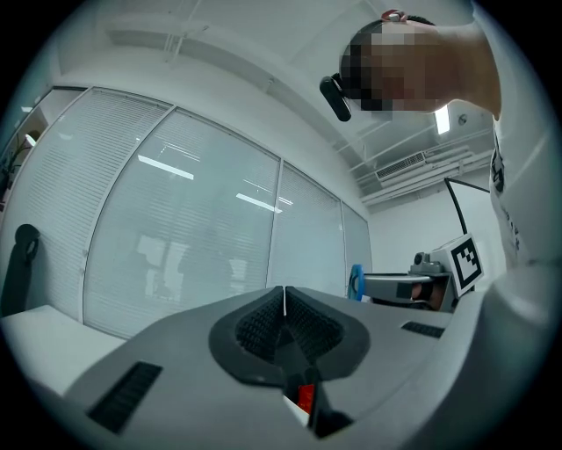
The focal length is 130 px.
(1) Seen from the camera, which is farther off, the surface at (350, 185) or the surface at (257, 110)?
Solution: the surface at (350, 185)
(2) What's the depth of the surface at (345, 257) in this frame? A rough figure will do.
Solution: 1.5 m
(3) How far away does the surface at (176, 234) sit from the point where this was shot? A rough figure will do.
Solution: 0.6 m
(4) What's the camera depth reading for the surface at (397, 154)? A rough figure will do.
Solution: 1.8 m
